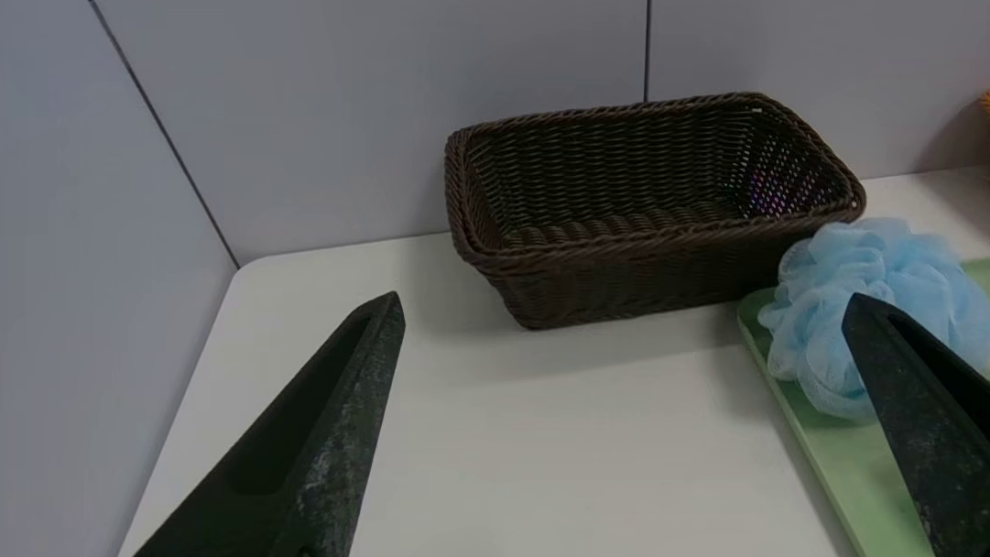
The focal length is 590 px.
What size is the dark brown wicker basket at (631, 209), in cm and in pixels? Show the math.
Real span ≈ 29.3 cm
Opposite edges: (453, 233), (854, 177)
Apparent span = √((854 - 453)² + (233 - 177)²) = 405 px
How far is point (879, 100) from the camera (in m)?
0.555
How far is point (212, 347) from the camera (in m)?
0.480
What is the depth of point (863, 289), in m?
0.339
